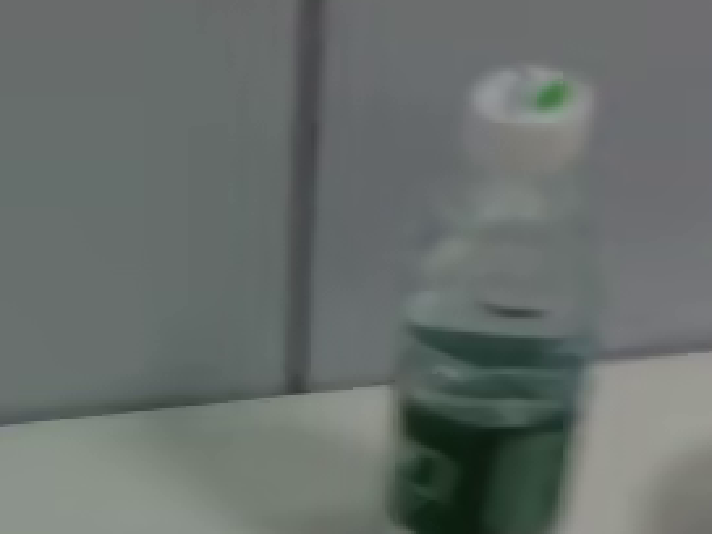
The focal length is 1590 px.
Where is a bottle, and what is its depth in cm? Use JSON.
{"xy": [490, 346], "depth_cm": 45.8}
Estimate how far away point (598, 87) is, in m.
0.572
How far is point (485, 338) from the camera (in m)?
0.458
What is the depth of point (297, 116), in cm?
56.6
